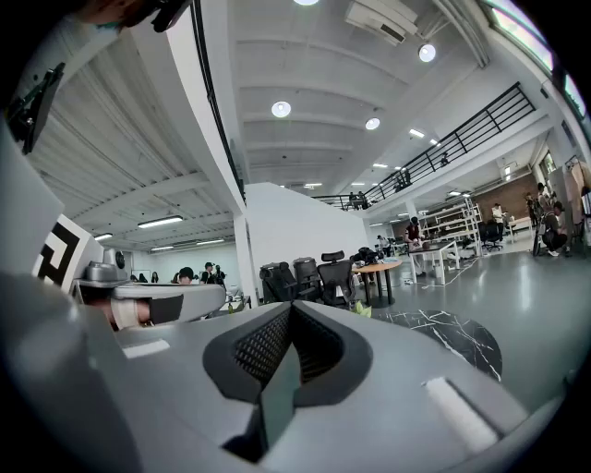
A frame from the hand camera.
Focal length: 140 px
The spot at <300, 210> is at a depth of 4.29 m.
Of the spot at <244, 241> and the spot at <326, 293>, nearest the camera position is the spot at <326, 293>.
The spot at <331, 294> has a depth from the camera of 2.00 m.
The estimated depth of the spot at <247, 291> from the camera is 2.81 m.
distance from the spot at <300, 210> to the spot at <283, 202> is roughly 0.59 m
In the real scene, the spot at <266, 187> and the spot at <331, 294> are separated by 3.60 m, point to point.
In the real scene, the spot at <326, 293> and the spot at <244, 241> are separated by 2.09 m, point to point.
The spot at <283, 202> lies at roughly 4.21 m from the camera.
